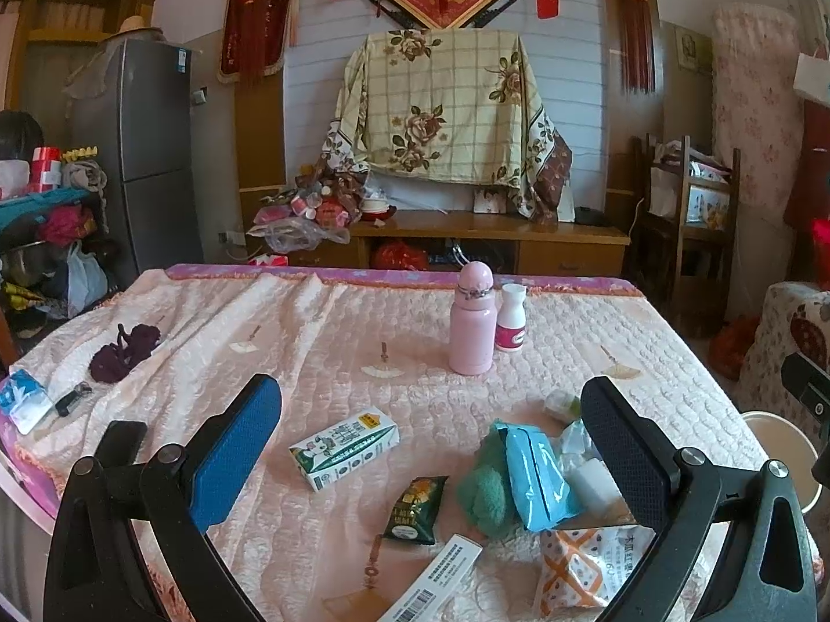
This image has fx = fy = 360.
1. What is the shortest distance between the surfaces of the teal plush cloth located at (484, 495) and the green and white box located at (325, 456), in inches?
4.0
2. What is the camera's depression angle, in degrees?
27
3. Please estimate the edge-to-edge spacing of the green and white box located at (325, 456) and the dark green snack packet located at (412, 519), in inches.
2.3
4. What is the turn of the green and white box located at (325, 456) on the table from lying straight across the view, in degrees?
39
